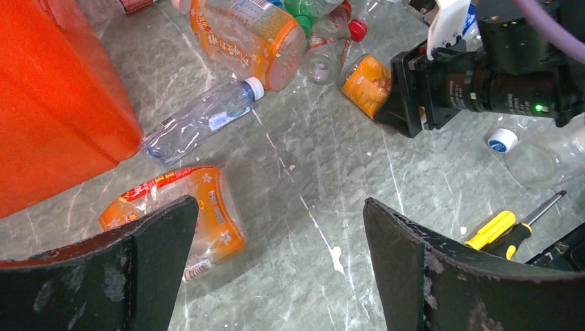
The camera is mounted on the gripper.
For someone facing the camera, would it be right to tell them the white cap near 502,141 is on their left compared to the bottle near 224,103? yes
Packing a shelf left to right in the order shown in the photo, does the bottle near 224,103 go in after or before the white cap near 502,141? before
